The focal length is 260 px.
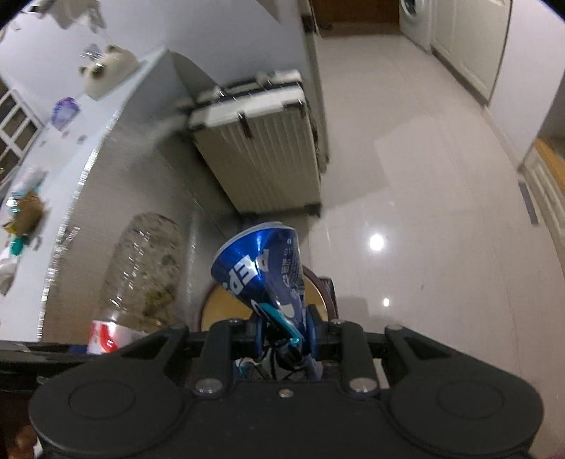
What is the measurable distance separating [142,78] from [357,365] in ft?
2.272

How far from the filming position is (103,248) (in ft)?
1.177

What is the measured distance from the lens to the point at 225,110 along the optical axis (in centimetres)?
64.9

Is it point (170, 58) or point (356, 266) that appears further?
point (356, 266)

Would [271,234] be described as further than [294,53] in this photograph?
No

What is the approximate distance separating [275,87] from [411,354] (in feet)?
2.488

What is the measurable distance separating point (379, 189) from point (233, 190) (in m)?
0.606

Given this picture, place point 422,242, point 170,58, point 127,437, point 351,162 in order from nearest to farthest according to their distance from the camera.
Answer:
point 127,437 < point 170,58 < point 422,242 < point 351,162

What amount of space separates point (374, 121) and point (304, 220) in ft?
2.315

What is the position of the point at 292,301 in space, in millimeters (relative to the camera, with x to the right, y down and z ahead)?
(2, 26, 117)

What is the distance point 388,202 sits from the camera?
1023 mm

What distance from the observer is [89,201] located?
33.0cm

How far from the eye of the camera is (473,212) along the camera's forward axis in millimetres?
918

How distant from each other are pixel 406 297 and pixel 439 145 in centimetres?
81.3

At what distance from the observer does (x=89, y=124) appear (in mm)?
427

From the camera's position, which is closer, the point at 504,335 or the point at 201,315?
the point at 201,315

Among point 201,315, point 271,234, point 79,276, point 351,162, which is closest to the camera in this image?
point 271,234

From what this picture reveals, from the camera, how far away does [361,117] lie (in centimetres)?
127.7

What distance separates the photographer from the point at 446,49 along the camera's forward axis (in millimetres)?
1261

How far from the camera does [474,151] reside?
3.423ft

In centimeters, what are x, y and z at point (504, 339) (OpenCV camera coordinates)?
(80.1, 34.9, 68.0)

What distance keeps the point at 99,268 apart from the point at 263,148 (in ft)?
1.832

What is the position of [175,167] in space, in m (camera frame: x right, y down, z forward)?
(-0.293, -0.202, 0.622)
